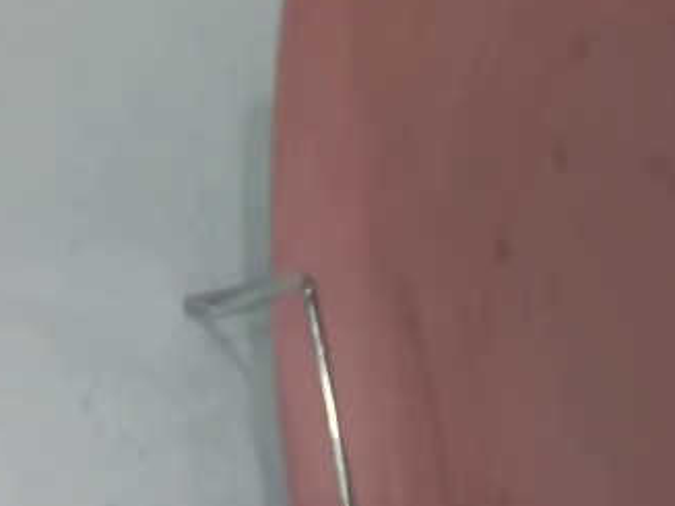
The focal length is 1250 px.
(1) How far from the camera would you say the surface at (48, 93) is? (Unit: inches) No need to be exact. Tell me briefly.
Solution: 12 in or so.
(2) How far does the surface at (151, 122) lie from the point of view of this shot? (Unit: inches) No need to be exact. Tell me briefly.
Solution: 12 in.
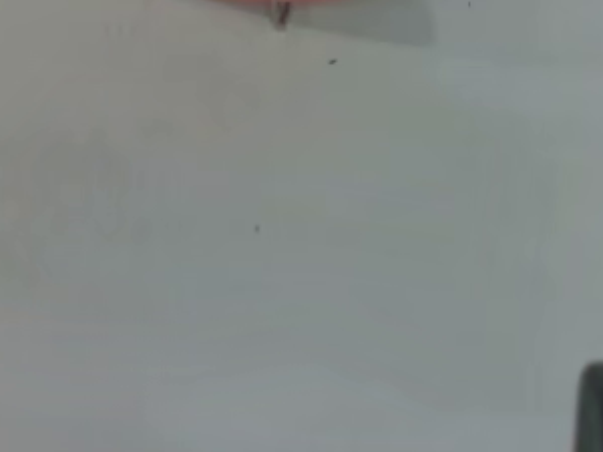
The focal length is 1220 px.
(3) How far from the camera would you say the surface at (268, 282) is? (Unit: inches) No need to be exact. Tell me briefly.
Solution: 18 in or so.
(4) How far does the surface at (123, 7) lie from the point of view of this shot? (Unit: inches) No need to be exact. Tell me briefly.
Solution: 20 in.
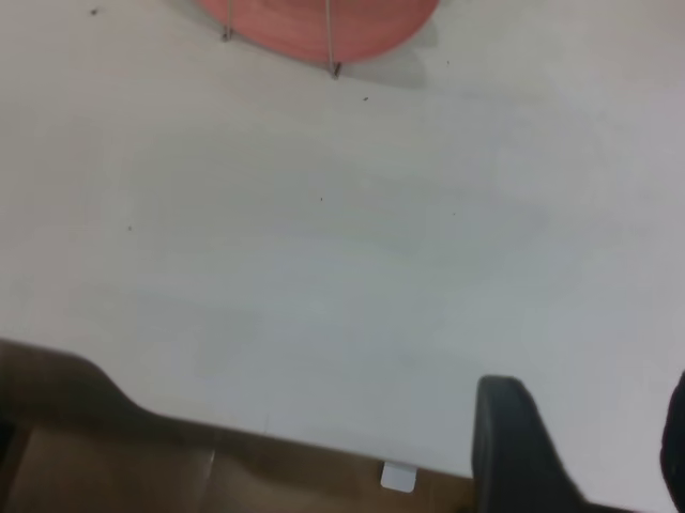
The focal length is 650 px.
(5) How far from the camera would you say the surface at (654, 387) is? (Unit: inches) No need to be exact. Tell me briefly.
Solution: 16 in or so.
(6) How far does the surface at (254, 172) lie from the point of view of this shot? (Unit: inches) No need to be exact. Tell me briefly.
Solution: 17 in.
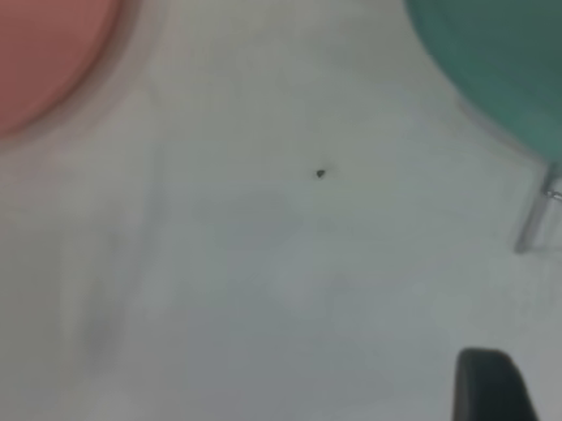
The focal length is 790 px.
(7) How far from the camera would you say the surface at (154, 292) is? (Unit: inches) No need to be exact. Tell me briefly.
Solution: 16 in or so.
(8) How far does the surface at (303, 273) lie from the point of view of this shot? (Unit: inches) No need to be exact. Tell me briefly.
Solution: 15 in.
